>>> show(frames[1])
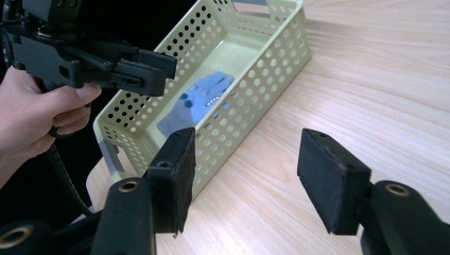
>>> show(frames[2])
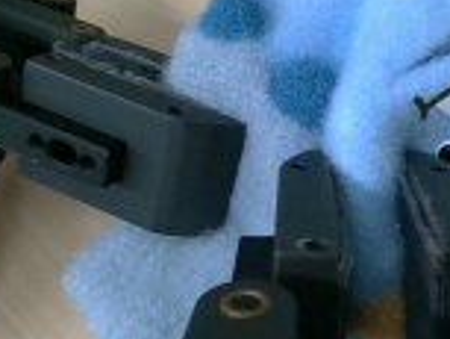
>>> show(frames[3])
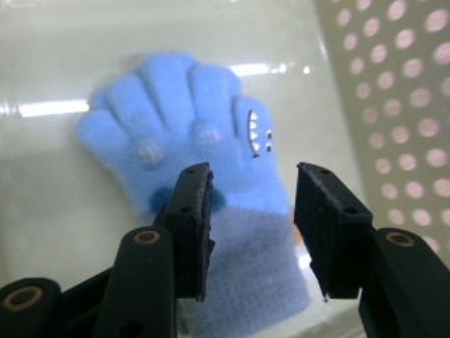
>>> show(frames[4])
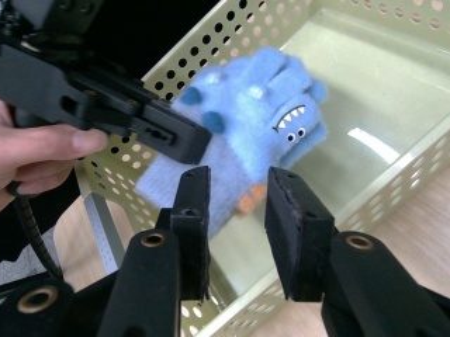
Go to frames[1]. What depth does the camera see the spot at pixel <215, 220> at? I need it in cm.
The camera sees the spot at pixel <215, 220> at a depth of 27.0 cm.

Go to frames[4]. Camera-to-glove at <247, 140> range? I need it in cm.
From the look of it, the glove at <247, 140> is 17.2 cm from the camera.

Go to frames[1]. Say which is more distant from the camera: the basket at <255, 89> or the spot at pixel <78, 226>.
Of the basket at <255, 89> and the spot at pixel <78, 226>, the camera is farther from the basket at <255, 89>.

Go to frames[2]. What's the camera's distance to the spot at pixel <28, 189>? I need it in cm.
The distance from the camera to the spot at pixel <28, 189> is 20.9 cm.

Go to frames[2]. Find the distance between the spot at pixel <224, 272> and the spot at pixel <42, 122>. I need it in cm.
In the real scene, the spot at pixel <224, 272> and the spot at pixel <42, 122> are separated by 4.4 cm, point to point.

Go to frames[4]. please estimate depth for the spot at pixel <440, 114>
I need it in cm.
The z-distance from the camera to the spot at pixel <440, 114> is 22.2 cm.

